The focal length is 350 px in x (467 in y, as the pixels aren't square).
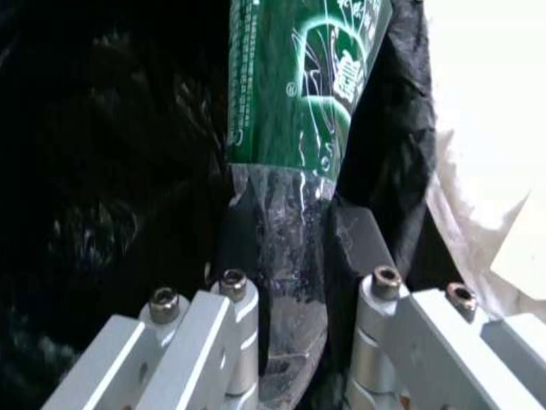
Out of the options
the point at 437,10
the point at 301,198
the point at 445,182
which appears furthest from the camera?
the point at 445,182

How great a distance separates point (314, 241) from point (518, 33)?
1.921 ft

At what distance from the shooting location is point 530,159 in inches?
24.96

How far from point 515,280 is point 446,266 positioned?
182mm

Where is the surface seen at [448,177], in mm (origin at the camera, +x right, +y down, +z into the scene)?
(329, -39, 665)

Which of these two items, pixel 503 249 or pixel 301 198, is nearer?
pixel 301 198

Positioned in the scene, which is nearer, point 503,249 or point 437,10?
point 437,10

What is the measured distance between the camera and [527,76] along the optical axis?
0.570m

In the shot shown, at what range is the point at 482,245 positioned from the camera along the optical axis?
722 mm

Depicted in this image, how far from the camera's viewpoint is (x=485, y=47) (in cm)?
53.6

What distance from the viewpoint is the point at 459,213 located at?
27.84 inches

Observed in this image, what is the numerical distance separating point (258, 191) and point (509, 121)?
2.095 ft

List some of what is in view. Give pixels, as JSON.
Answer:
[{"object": "green label", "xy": [299, 71]}]

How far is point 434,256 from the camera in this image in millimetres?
856

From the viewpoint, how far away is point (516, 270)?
2.242 ft

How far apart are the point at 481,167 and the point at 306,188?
0.645 m

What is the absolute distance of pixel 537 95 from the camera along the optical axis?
587 mm

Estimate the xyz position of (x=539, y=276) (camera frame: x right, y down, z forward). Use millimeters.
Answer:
(497, 101, 667)
